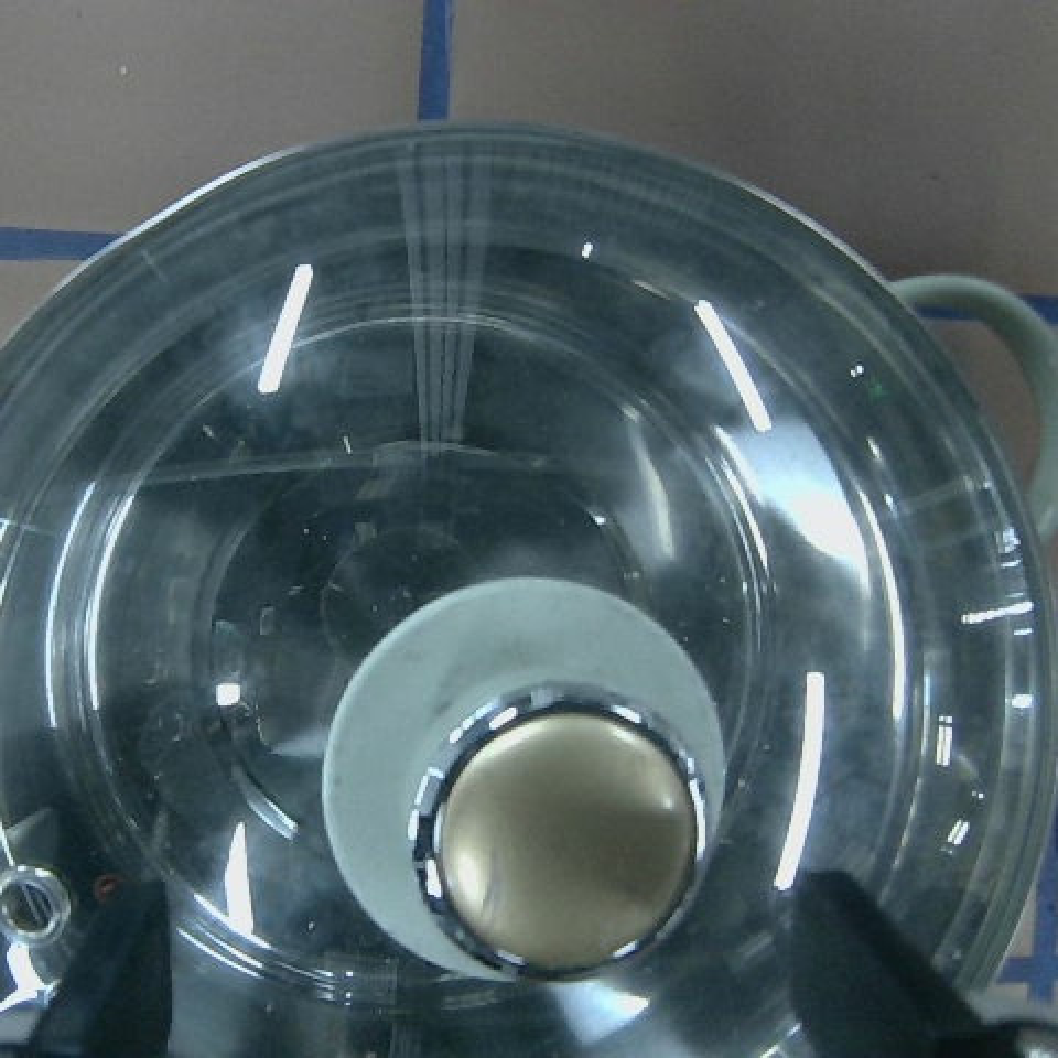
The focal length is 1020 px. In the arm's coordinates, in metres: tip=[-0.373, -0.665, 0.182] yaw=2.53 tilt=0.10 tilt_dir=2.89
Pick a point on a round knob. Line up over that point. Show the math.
Round knob: pixel (565, 834)
Where the gripper would land: (472, 898)
Offset right in the picture ≈ 0.011 m
Offset up in the picture ≈ 0.015 m
Picture right, in the arm's axes = (cos(yaw), sin(yaw)) = (cos(2.53), sin(2.53)) = (-0.819, 0.574)
Picture up, in the arm's axes = (-sin(yaw), cos(yaw)) = (-0.574, -0.819)
Move = offset right × picture right + offset up × picture up = 0.011 × (-0.819, 0.574) + 0.015 × (-0.574, -0.819) = (-0.018, -0.006) m
Goal = tip + move = (-0.373, -0.665) + (-0.018, -0.006) = (-0.391, -0.671) m
Distance to move = √((-0.018)² + (-0.006)²) = 0.019 m
Lined up already (within 0.02 m)? 0.019 < 0.02, so yes
